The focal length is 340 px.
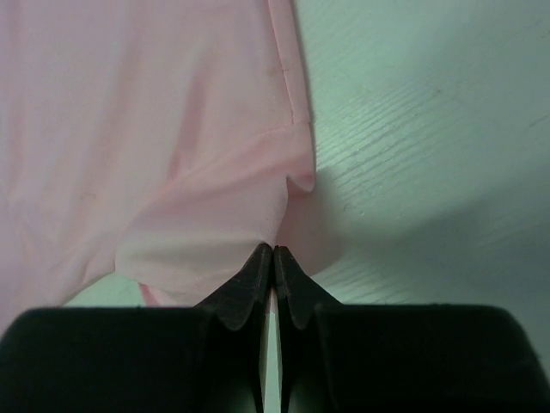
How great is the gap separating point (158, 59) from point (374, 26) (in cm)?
13.1

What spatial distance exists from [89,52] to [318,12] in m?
0.17

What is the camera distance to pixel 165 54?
0.20 meters

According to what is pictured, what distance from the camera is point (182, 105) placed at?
205 millimetres

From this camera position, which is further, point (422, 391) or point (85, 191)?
point (85, 191)

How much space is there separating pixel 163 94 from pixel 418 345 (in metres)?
0.21

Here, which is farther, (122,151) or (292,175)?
(122,151)

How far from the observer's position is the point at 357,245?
0.17 meters

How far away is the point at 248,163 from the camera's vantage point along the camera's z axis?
0.617 ft

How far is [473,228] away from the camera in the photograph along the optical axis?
0.456 feet

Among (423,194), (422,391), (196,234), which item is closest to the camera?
(422,391)

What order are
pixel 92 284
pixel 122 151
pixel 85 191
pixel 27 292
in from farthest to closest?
pixel 27 292, pixel 92 284, pixel 85 191, pixel 122 151

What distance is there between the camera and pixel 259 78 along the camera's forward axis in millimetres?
178

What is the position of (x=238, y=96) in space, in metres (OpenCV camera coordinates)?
(-0.019, -0.060, 0.186)

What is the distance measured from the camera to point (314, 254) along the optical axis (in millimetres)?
176

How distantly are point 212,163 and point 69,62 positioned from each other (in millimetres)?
151

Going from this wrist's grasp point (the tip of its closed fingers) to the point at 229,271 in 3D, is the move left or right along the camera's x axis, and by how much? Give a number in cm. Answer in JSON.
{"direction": "left", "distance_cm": 2.3}

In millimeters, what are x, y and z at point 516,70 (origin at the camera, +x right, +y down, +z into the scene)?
(91, -50, 125)

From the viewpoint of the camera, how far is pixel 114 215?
253mm

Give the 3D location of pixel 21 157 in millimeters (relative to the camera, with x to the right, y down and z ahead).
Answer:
(-229, -44, 304)

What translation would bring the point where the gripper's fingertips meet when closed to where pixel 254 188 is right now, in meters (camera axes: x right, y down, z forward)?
(-0.007, -0.028, 0.039)

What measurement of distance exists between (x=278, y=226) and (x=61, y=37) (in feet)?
0.73

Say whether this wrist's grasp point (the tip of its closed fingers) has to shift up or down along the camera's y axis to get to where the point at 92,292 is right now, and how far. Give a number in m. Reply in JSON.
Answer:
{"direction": "down", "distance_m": 0.057}

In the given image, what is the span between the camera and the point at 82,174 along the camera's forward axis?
0.26 metres

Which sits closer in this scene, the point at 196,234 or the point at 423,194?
the point at 423,194

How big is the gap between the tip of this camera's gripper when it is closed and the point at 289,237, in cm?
3.6

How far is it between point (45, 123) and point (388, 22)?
273 mm
